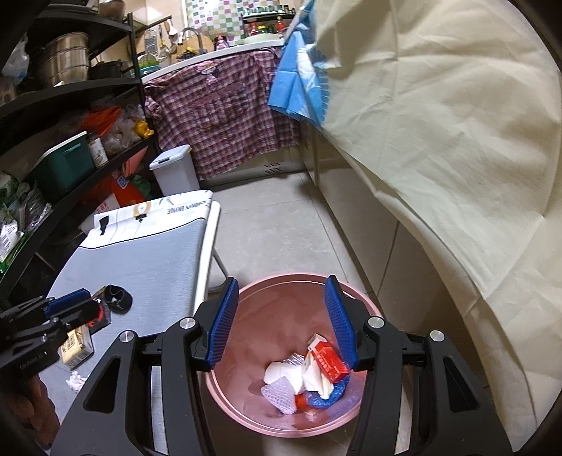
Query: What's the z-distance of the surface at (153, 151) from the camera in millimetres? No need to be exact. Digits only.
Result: 1034
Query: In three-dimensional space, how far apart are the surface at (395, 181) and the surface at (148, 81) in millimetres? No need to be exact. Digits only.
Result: 1302
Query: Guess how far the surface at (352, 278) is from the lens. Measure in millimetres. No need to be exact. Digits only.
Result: 653
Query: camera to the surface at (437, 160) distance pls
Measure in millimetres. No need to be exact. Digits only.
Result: 141
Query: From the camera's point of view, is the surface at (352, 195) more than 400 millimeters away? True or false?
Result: true
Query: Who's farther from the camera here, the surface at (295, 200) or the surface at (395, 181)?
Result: surface at (295, 200)
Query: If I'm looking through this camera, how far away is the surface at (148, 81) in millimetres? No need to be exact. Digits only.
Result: 812
